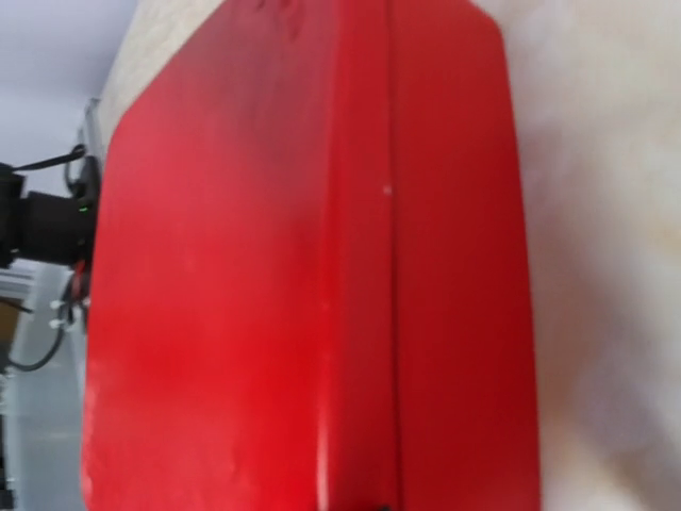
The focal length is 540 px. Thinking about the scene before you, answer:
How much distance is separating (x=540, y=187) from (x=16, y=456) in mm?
810

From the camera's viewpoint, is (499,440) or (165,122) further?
(165,122)

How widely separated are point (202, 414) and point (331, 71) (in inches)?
3.43

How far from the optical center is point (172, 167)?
17.9cm

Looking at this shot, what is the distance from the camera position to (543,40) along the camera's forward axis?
0.15 meters

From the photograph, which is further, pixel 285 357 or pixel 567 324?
pixel 567 324

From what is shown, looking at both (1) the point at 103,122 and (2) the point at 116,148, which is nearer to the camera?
(2) the point at 116,148

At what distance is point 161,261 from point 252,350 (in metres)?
0.07

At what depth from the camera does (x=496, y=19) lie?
16.5cm

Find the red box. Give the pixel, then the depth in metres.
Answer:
[267,299], 0.115 metres

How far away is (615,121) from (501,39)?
4.9 cm

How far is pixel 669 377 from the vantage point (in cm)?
10.8

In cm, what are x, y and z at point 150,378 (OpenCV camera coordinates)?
(-5.8, 3.9, 16.5)

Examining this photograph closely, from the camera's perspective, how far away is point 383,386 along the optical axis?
3.93 inches

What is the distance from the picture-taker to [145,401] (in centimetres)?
16.6

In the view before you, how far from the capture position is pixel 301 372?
0.329 ft

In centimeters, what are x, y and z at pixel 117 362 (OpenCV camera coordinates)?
(-8.2, 4.0, 19.5)

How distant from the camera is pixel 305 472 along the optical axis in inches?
3.69
